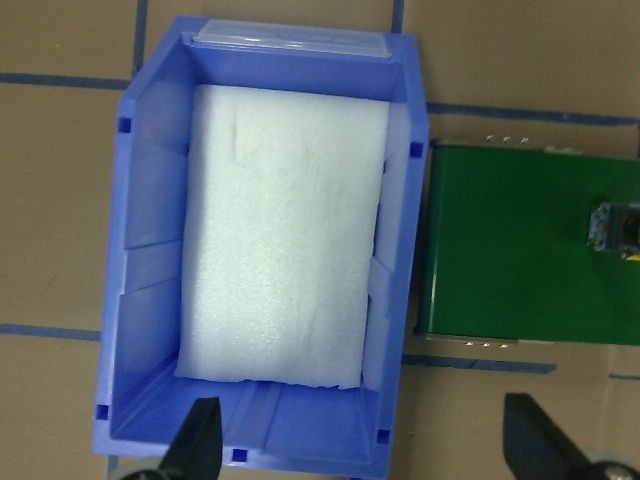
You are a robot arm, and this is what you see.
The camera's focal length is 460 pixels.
**For this image, determine the depth of point (449,63).**
0.433 m

**Work out whether point (361,434) or point (213,364) is the more distant one.**
Point (213,364)

**What is the distance between point (361,434) and point (69,144), measured point to point?**
0.369 m

**In this picture, how far from the camera is point (431,203)?**
0.375 m

**Which is nearer in depth, point (305,418) or point (69,144)?**
Point (305,418)

**If I'm looking through this camera, how far away is point (339,221)?**
0.409 m

